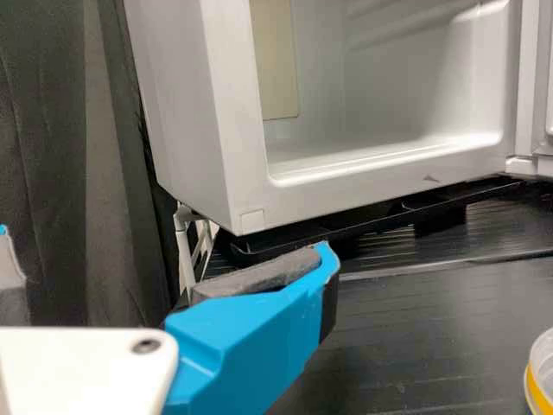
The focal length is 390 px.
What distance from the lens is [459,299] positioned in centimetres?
26.0

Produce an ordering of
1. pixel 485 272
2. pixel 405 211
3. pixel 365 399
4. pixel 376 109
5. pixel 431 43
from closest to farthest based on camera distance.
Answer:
pixel 365 399
pixel 485 272
pixel 405 211
pixel 431 43
pixel 376 109

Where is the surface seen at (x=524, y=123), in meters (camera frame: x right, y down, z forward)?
(0.264, -0.086, 0.411)

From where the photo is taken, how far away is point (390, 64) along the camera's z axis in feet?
1.869

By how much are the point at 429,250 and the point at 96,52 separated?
558 millimetres

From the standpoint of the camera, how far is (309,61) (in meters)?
0.630

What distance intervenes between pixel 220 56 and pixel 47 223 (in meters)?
0.497

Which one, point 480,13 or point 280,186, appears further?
point 480,13

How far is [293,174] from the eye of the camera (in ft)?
1.100

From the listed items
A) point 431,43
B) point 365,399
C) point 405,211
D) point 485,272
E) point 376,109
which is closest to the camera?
point 365,399

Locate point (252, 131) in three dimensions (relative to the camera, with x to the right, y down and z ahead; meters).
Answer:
(-0.015, -0.052, 0.280)

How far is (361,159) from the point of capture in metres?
0.391

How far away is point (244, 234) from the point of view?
0.986ft

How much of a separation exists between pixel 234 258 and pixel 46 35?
1.633 feet

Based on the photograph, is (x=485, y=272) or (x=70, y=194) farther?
(x=70, y=194)

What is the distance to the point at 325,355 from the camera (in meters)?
0.215

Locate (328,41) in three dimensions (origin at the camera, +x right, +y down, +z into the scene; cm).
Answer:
(8.9, -26.4, 63.4)

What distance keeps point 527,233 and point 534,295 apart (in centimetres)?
12.9

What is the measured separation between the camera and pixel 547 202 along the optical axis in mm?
446

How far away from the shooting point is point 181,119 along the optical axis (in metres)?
0.343

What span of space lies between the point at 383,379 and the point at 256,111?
18.6cm

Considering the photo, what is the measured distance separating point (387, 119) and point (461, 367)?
1.530ft

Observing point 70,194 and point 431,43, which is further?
point 70,194
